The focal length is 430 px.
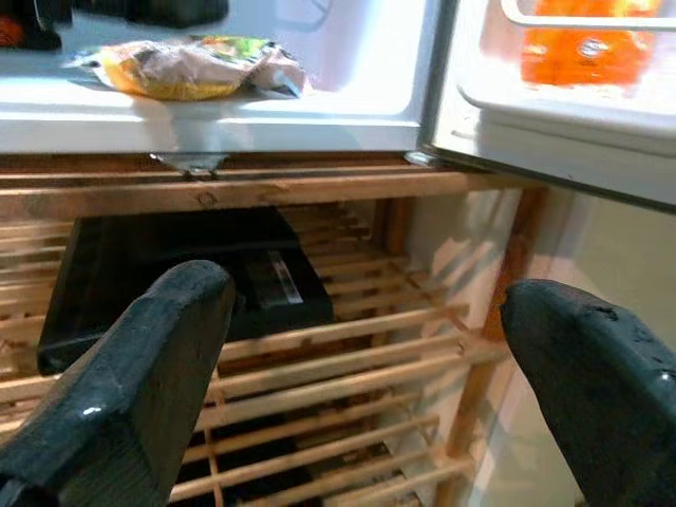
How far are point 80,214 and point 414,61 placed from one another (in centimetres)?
26.3

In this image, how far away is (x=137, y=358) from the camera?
6.2cm

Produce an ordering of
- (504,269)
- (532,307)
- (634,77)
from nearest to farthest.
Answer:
(532,307) < (634,77) < (504,269)

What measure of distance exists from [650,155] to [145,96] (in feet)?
1.024

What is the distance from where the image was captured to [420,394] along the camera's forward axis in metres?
0.574

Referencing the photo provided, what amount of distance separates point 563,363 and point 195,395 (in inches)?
2.73

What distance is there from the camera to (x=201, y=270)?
0.293 ft

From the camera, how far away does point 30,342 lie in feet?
1.255

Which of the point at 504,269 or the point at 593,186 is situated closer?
the point at 593,186

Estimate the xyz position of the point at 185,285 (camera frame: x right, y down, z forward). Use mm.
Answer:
(-29, 7, 81)

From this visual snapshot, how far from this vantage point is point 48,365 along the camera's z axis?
0.338 meters

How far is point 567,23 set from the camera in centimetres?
18.8

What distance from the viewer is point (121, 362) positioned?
0.199ft

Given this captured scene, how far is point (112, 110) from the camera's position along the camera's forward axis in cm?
27.5

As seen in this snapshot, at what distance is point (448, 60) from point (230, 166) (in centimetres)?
16.9

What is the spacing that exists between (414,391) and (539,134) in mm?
415

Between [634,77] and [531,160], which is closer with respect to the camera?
[634,77]

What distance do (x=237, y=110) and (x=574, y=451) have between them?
11.32 inches

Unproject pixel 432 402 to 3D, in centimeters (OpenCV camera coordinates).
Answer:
(13.1, 21.0, 58.4)

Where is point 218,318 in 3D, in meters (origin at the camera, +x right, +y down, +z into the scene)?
(-0.026, 0.015, 0.093)

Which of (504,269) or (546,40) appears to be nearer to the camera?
(546,40)

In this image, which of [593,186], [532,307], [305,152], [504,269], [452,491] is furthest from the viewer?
[452,491]

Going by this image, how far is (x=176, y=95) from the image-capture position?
0.949ft
